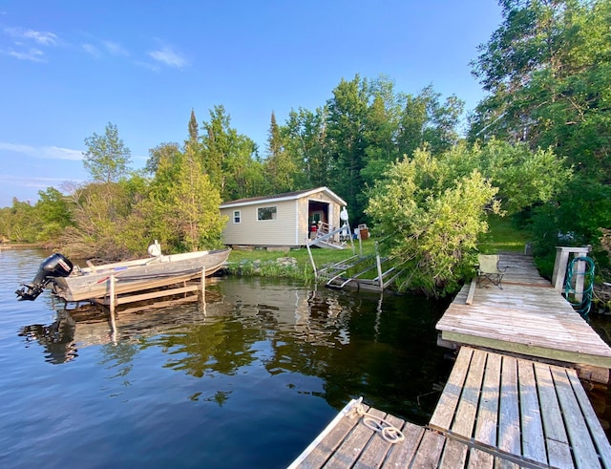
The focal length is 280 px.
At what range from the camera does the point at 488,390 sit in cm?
306

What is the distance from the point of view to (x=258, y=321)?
24.1 feet

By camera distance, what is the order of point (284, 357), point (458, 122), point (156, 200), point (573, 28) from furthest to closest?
point (458, 122) → point (156, 200) → point (573, 28) → point (284, 357)

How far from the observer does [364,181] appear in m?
24.5

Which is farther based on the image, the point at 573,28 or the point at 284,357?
the point at 573,28

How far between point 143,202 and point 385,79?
24.3 m

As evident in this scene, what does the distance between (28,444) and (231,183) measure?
1147 inches

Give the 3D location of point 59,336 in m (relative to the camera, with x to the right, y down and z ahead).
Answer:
(-5.86, 2.43, 6.62)

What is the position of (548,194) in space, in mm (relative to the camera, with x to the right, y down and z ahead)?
(6610, -1091, 7559)

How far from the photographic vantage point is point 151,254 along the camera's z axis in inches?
381

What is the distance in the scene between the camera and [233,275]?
539 inches

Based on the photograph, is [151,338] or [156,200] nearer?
[151,338]

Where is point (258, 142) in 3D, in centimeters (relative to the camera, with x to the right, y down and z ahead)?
(-659, -1277, 3872)

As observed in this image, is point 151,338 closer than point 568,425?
No

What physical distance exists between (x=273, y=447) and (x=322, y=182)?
26.6 meters

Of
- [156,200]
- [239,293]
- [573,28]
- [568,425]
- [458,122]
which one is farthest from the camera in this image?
[458,122]

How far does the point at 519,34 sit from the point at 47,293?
26.4 m

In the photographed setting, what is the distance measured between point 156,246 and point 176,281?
55.5 inches

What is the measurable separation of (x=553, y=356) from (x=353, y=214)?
69.1 feet

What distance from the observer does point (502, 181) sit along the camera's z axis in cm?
777

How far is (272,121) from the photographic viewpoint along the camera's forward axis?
34.1 metres

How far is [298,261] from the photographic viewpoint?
13.6 m

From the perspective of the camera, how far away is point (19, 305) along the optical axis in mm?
9273
